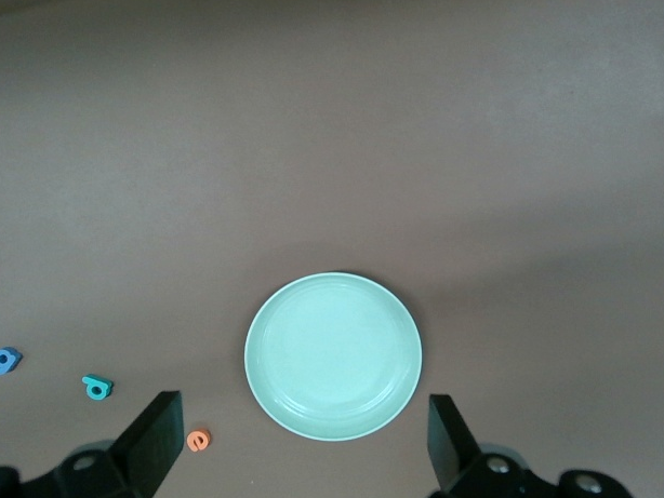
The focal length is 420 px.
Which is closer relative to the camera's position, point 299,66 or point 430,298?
point 299,66

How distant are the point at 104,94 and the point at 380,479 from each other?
54.9 centimetres

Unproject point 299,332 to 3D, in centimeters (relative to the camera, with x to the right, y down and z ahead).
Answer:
(-3.8, 9.6, 48.2)

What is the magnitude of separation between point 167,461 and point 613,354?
0.522 m

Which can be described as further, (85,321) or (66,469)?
(85,321)

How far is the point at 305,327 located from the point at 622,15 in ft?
1.565

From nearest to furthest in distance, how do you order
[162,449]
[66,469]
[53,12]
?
[66,469] < [162,449] < [53,12]

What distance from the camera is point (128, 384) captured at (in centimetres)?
49.8

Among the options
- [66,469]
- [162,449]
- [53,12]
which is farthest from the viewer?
[53,12]

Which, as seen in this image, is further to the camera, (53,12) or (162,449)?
(53,12)

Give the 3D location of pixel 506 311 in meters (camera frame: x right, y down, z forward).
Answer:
(0.202, 0.073, 0.479)

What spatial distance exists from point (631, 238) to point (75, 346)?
655 millimetres

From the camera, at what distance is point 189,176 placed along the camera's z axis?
0.463 m

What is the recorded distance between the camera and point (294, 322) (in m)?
0.480

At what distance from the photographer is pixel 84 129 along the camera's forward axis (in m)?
0.457

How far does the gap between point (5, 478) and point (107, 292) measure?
41.0 centimetres

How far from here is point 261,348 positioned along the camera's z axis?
47.9 cm

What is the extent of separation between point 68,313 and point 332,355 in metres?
0.312

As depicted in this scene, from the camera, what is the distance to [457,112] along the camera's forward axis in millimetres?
449

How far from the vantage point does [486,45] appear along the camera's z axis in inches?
17.29

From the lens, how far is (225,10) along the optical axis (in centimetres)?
43.8

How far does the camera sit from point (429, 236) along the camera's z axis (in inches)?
18.43

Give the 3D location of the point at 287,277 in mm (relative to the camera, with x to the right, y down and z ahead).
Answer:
(-51, 32, 477)
